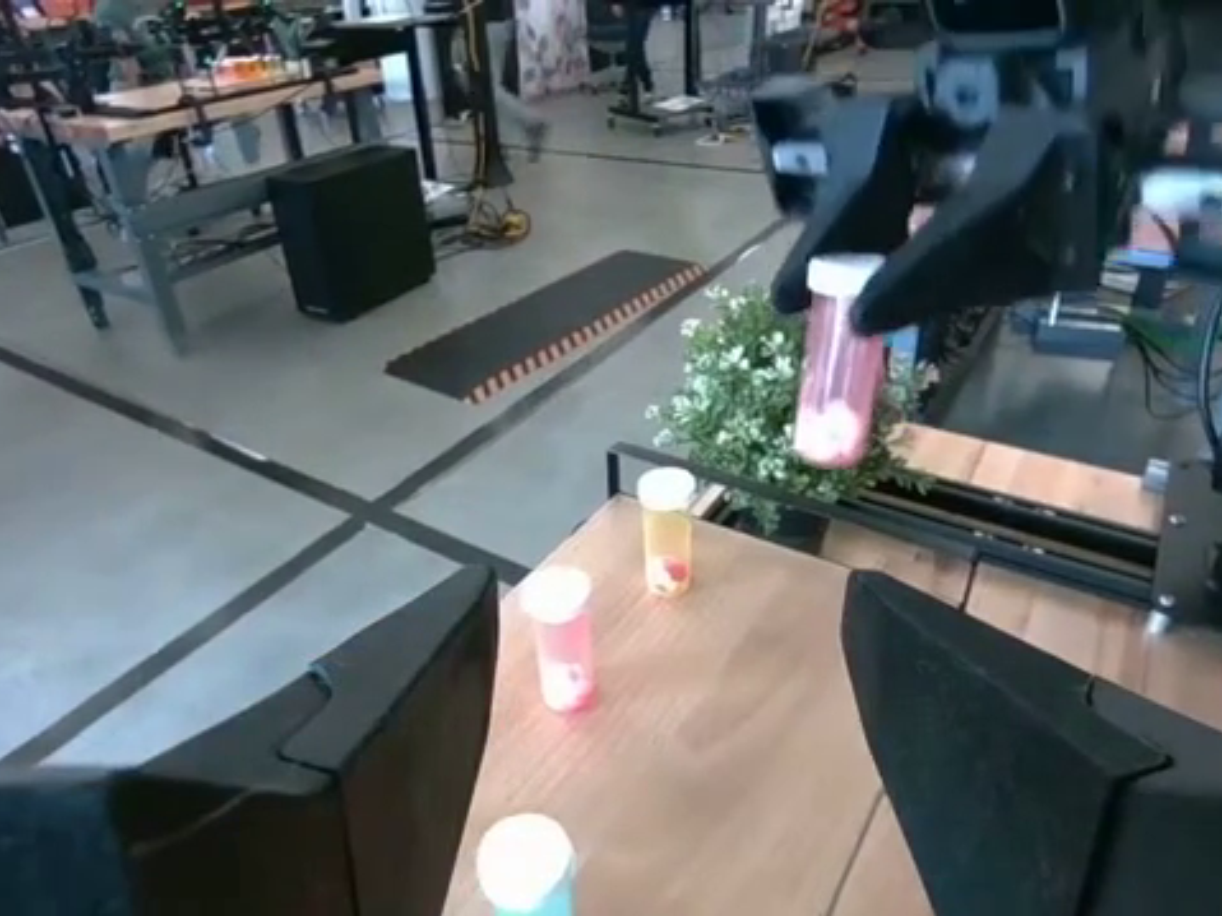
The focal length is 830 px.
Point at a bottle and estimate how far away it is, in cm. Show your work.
Location: (843, 371)
Edges: (833, 468), (852, 252)
Apparent span = √((852 − 833)² + (468 − 252)²) = 217 px
Real span ≈ 6.2 cm
Distance from the camera = focal length × real span ÷ apparent span = 830 × 6.2 ÷ 217 = 23.7 cm
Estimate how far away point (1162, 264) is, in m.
0.232
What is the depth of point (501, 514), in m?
2.118
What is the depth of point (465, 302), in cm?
338.0
